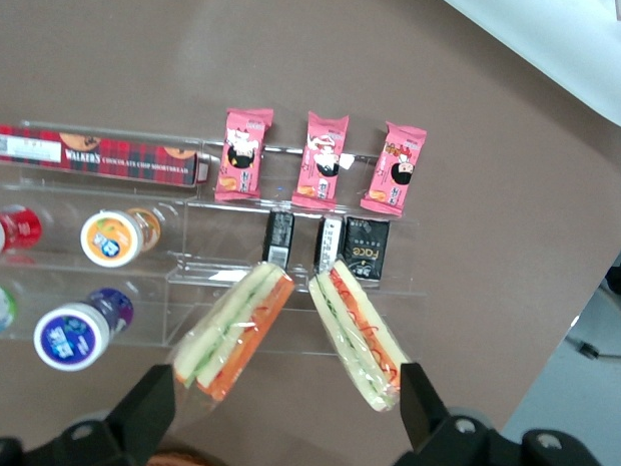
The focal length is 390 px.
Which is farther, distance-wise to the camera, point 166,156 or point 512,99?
point 512,99

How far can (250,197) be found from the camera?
507mm

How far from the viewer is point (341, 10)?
1.780 feet

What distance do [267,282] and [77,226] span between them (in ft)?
1.017

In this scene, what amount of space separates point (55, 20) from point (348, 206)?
46.7 cm

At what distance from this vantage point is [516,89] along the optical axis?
1.882ft

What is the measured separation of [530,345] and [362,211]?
35.6 cm

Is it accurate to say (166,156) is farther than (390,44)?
No

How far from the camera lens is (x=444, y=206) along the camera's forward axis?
58.2cm

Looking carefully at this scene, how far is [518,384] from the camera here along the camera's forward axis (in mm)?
621

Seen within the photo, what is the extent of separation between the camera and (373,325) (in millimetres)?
368

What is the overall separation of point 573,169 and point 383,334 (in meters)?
0.456

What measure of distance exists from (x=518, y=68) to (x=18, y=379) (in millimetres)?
868

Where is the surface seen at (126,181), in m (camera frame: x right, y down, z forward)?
(-0.247, -0.069, 0.519)

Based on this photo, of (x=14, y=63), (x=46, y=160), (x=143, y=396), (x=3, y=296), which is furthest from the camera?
(x=14, y=63)

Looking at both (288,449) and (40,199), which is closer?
(40,199)

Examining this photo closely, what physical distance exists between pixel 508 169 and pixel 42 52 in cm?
68.1

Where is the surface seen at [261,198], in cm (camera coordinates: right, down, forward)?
(-7.0, -4.9, 55.7)

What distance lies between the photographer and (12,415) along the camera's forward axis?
1.853 feet

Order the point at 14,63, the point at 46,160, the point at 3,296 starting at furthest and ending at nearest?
the point at 14,63
the point at 46,160
the point at 3,296

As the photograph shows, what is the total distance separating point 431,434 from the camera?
0.102m

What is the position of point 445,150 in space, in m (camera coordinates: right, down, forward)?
(0.201, -0.123, 0.574)

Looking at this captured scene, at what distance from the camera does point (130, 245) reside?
1.263 feet
